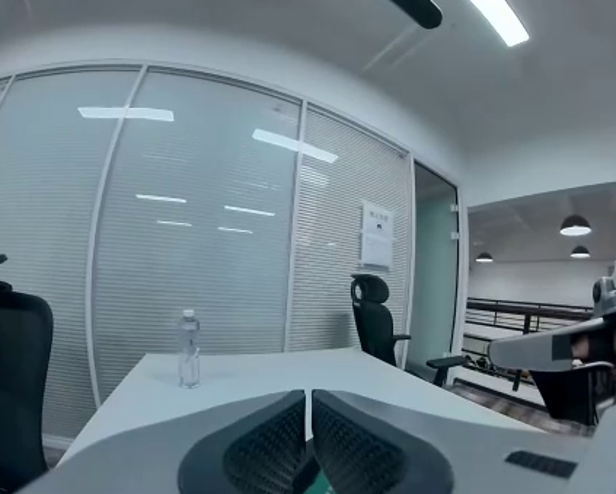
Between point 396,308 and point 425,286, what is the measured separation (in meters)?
0.854

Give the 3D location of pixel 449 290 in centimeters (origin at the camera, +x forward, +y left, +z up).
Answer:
(218.8, -159.3, -44.5)

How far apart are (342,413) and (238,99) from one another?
5.504 ft

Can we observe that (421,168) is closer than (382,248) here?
No

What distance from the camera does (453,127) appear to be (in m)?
2.511

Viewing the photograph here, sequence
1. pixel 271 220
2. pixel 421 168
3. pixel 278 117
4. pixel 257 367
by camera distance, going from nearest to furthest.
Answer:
pixel 257 367 → pixel 271 220 → pixel 278 117 → pixel 421 168

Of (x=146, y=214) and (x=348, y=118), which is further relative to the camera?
(x=348, y=118)

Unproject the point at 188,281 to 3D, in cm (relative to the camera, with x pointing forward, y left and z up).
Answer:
(105.0, 62.3, -16.7)

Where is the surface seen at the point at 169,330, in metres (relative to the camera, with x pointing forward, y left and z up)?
(0.968, 0.722, -0.407)

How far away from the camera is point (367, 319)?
1.147m

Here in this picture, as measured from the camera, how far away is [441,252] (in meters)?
2.299

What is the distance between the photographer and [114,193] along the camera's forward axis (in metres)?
0.940

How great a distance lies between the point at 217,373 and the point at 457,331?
2.520 metres

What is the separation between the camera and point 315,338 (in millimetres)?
1312

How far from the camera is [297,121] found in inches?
58.09

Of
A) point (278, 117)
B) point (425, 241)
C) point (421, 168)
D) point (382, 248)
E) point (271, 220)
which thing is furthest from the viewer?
point (425, 241)

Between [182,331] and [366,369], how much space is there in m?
0.683

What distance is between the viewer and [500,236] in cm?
325.6

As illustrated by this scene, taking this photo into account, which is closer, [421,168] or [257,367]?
[257,367]

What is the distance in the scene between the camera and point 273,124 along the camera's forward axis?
4.556 ft

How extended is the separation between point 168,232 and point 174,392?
2.712 feet

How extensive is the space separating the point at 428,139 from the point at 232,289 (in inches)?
97.29

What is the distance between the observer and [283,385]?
23.58 inches
